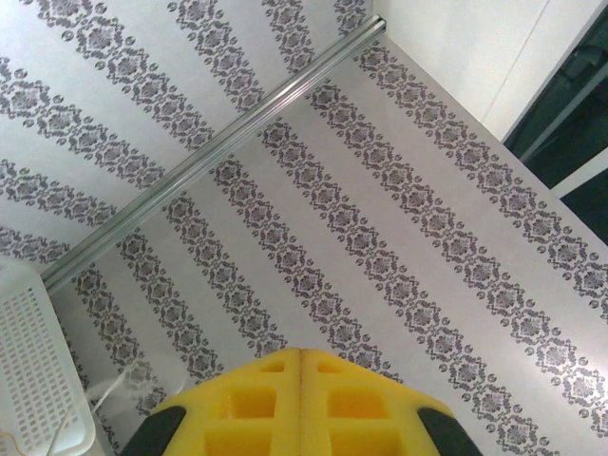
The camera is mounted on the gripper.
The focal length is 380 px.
So how far away from us is the point at [343, 225] in this picture in cm? Answer: 74.6 centimeters
Give me the range from the camera to the point at [446, 102]. In cm, please. Answer: 74.8 centimeters
Camera distance of the point at [24, 362] in cm? Answer: 58.9 centimeters
Pick the farther one: the point at [335, 54] or the point at [76, 97]. Answer: the point at [335, 54]
What depth does the camera see the point at [551, 215] at in cm? Answer: 66.4 centimeters
Check: the point at [559, 324] nearer than 92 centimeters to camera? Answer: yep
how far between the point at [551, 215] and the point at [343, 225]
In cm, please. Answer: 37.4 centimeters
